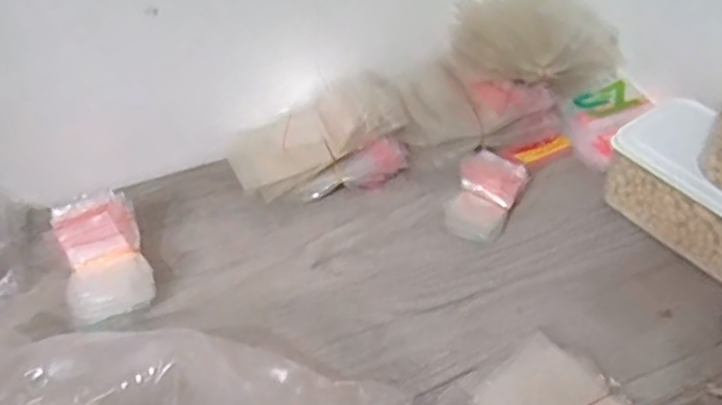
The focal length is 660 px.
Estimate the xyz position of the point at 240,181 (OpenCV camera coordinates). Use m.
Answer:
(-0.140, -0.025, 0.768)

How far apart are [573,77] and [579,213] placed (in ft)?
0.584

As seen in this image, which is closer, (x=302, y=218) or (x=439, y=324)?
(x=439, y=324)

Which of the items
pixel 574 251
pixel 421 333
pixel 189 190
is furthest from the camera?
pixel 189 190

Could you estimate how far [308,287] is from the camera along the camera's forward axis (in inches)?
26.86

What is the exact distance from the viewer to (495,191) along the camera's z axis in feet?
2.326

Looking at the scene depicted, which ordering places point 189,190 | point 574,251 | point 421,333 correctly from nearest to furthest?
point 421,333, point 574,251, point 189,190

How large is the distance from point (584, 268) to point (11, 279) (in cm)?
58.5

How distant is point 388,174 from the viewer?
2.500 ft

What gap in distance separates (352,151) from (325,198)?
0.208 feet

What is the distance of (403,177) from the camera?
0.776 metres

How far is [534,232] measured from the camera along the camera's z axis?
0.726 meters

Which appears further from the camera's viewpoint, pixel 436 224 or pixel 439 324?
pixel 436 224

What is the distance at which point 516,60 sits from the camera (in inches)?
31.03

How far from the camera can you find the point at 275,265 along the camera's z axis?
0.706 metres

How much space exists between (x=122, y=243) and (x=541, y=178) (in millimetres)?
470

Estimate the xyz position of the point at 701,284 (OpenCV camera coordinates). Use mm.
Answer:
(340, 82, 659)

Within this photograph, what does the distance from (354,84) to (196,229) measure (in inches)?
10.01

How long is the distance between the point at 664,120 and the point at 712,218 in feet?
0.409

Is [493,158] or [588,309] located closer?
[588,309]

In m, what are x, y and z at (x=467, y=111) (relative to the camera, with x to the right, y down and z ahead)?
(0.124, -0.106, 0.771)

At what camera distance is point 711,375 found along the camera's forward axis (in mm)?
595

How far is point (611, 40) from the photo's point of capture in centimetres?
81.5
